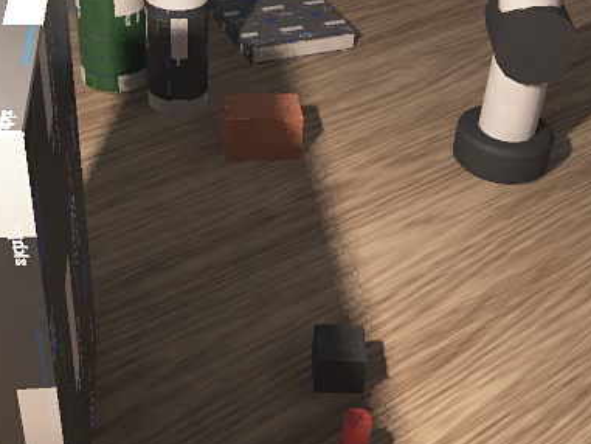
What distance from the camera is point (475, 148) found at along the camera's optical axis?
794mm

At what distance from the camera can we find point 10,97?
12.66 inches

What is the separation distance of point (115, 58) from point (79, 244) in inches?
14.99

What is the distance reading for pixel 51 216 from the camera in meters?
0.380

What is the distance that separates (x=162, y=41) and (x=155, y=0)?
1.48 inches

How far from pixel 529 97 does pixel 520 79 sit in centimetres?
2.8

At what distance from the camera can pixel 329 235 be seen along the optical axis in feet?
2.407

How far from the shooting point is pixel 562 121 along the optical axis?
35.23 inches

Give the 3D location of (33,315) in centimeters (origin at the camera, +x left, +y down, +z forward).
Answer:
(10.0, 3.6, 35.3)

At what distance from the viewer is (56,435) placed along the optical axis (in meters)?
0.397

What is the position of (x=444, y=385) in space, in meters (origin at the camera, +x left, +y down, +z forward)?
(-0.099, 0.108, 0.617)

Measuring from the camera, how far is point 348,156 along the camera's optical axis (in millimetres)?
824

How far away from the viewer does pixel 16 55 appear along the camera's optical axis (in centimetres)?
34.5

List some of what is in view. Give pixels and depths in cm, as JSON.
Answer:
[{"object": "block", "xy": [262, 128], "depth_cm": 78.8}, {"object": "cap", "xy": [355, 435], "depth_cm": 54.6}, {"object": "book", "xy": [276, 17], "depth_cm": 99.1}]
